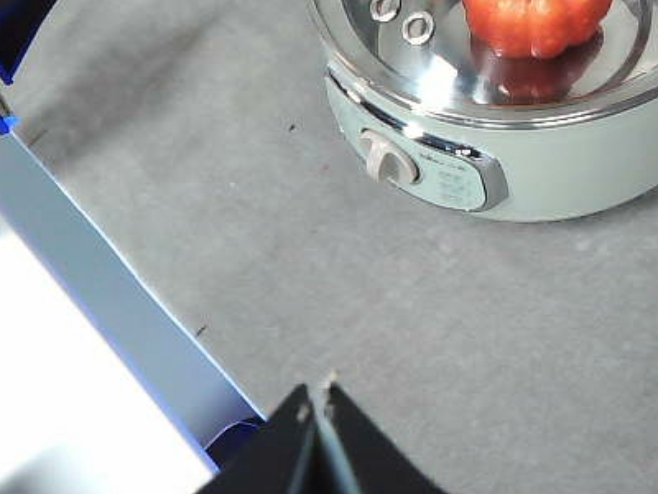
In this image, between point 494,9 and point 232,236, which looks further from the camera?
point 232,236

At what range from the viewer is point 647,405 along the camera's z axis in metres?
0.411

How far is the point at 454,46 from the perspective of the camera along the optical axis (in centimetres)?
48.3

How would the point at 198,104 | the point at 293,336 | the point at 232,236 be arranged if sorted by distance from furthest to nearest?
the point at 198,104, the point at 232,236, the point at 293,336

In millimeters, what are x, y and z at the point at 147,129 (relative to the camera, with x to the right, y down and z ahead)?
(-137, -89, 559)

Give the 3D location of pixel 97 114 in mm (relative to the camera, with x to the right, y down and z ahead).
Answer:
(-179, -103, 575)

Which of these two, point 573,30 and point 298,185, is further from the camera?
point 298,185

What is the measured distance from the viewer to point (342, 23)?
39.4 centimetres

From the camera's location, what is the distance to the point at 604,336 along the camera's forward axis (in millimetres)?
429

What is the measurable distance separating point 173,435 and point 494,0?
0.365 m

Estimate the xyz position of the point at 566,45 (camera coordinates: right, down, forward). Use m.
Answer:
(0.131, -0.111, 0.415)

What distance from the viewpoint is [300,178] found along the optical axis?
1.687ft

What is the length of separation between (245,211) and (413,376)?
0.164 metres

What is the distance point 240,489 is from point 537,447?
36.2 centimetres

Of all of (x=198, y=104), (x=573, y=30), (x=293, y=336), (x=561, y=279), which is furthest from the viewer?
(x=198, y=104)

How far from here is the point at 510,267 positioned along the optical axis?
457mm

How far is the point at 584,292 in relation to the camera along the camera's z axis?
0.441 m

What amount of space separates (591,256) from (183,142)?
0.294m

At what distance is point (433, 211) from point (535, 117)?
0.487 ft

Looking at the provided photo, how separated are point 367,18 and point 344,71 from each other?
0.062m

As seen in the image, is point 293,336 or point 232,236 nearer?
point 293,336

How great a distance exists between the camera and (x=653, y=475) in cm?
39.9

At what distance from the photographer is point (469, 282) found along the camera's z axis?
46.0 cm
